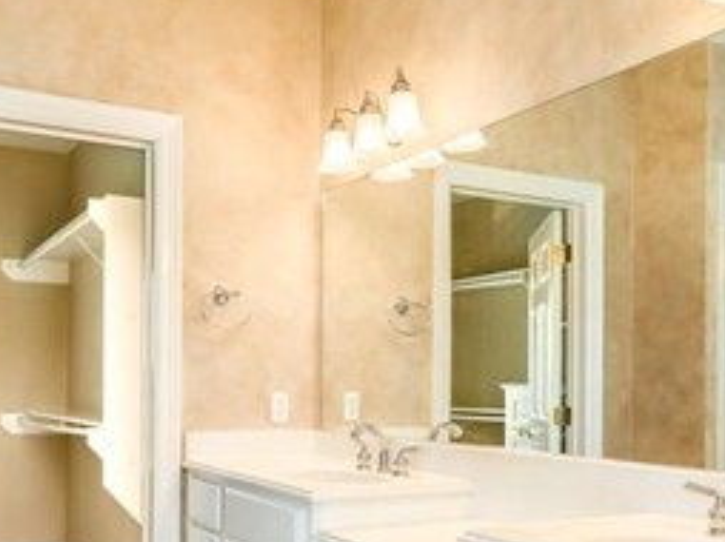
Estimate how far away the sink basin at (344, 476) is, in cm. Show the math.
Endpoints: (299, 475), (393, 478)
Real span ≈ 28.9 cm
Span in pixels = √((393 − 299)² + (478 − 475)²) = 94 px
Focal length ≈ 810 px
Distance from the camera = focal length × real span ÷ span in pixels = 810 × 28.9 ÷ 94 = 249.0 cm
